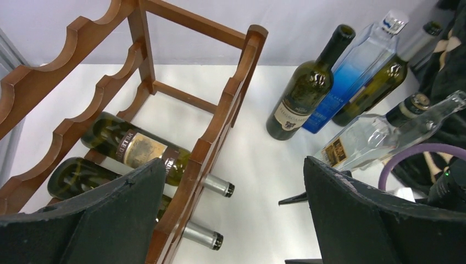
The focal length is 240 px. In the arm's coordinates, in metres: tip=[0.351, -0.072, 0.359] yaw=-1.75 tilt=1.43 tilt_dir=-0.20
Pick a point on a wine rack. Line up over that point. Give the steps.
Wine rack: pixel (29, 82)
Spot straight below the gripper: (205, 234)
Error right in the image ≈ -0.203 m
Error up in the image ≈ 0.112 m
Image right, in the arm's axes = (cos(yaw), sin(yaw)) = (cos(-1.75), sin(-1.75)) = (-0.178, -0.984)
Image up, in the arm's axes = (-sin(yaw), cos(yaw)) = (0.984, -0.178)
Move = error right × image right + error up × image up = -0.203 × (-0.178, -0.984) + 0.112 × (0.984, -0.178) = (0.146, 0.180) m
New position = tip + move = (0.351, -0.072) + (0.146, 0.180) = (0.497, 0.108) m
Length of the move = √(0.146² + 0.180²) = 0.232 m
Lined up to begin with (within 0.02 m)? 0.232 ≥ 0.02, so no
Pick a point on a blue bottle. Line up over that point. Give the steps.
Blue bottle: pixel (366, 56)
Spot straight below the gripper: (205, 234)
Error right in the image ≈ 0.240 m
Error up in the image ≈ 0.254 m
Image right, in the arm's axes = (cos(yaw), sin(yaw)) = (cos(-1.75), sin(-1.75)) = (-0.178, -0.984)
Image up, in the arm's axes = (-sin(yaw), cos(yaw)) = (0.984, -0.178)
Move = error right × image right + error up × image up = 0.240 × (-0.178, -0.984) + 0.254 × (0.984, -0.178) = (0.207, -0.281) m
New position = tip + move = (0.351, -0.072) + (0.207, -0.281) = (0.558, -0.353) m
Length of the move = √(0.207² + (-0.281)²) = 0.349 m
Lined up to begin with (within 0.02 m)? 0.349 ≥ 0.02, so no
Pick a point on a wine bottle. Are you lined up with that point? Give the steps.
Wine bottle: pixel (78, 175)
Spot straight below the gripper: (205, 234)
Error right in the image ≈ -0.208 m
Error up in the image ≈ 0.074 m
Image right, in the arm's axes = (cos(yaw), sin(yaw)) = (cos(-1.75), sin(-1.75)) = (-0.178, -0.984)
Image up, in the arm's axes = (-sin(yaw), cos(yaw)) = (0.984, -0.178)
Move = error right × image right + error up × image up = -0.208 × (-0.178, -0.984) + 0.074 × (0.984, -0.178) = (0.110, 0.192) m
New position = tip + move = (0.351, -0.072) + (0.110, 0.192) = (0.461, 0.120) m
Length of the move = √(0.110² + 0.192²) = 0.221 m
Lined up (within 0.02 m)? 0.221 ≥ 0.02, so no
